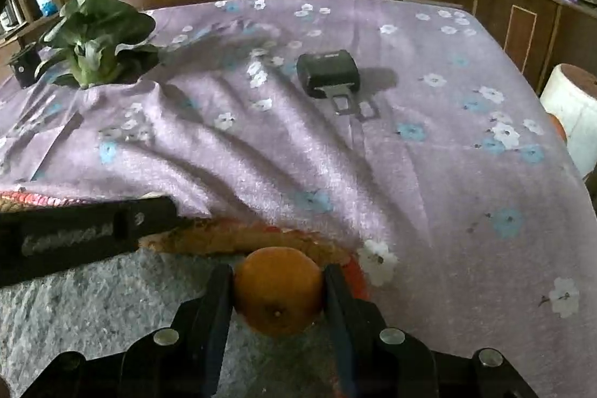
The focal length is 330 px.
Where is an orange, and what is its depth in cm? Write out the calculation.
Pixel: (279, 282)
Edge pixels: (278, 246), (278, 336)
Size in pixels = 336 - 246 = 90 px
True size ≈ 3.2 cm
Distance = focal length * true size / size in pixels = 330 * 3.2 / 90 = 11.7 cm
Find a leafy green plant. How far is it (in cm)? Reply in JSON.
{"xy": [99, 36], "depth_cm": 29.4}
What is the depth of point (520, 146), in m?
0.197
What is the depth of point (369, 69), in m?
0.299
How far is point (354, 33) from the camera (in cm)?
36.2
